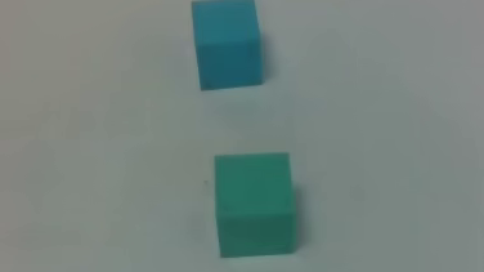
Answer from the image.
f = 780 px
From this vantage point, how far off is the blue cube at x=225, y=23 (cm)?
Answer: 48.6
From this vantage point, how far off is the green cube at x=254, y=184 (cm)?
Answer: 40.7
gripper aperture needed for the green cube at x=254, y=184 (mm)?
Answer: 40
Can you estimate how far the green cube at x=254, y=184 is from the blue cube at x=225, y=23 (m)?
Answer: 0.129
